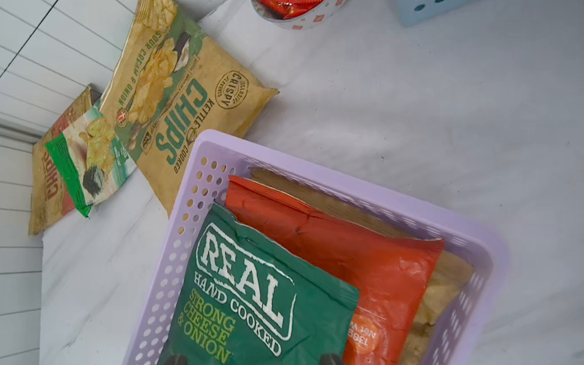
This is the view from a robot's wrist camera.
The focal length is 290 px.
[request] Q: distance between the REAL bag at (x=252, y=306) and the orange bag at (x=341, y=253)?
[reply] 8.3 cm
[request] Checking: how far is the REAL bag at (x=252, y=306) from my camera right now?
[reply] 22.9 cm
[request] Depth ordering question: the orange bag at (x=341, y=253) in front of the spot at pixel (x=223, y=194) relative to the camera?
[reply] yep
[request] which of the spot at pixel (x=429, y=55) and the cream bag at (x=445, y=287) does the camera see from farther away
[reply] the spot at pixel (x=429, y=55)
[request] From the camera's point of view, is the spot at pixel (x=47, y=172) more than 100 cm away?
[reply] nope
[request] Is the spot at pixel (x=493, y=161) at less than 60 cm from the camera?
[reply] yep
